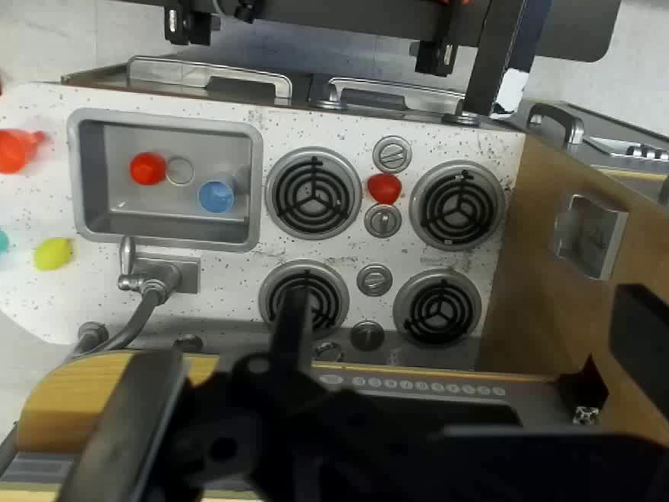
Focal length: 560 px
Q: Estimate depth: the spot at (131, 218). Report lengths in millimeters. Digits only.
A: 821
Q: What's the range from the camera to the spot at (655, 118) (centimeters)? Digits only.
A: 125.9
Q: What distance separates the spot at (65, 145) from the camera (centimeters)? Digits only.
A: 75.4
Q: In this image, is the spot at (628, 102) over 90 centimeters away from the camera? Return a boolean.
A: True
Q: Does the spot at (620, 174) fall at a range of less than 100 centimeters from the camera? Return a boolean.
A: True
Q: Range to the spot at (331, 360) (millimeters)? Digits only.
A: 795
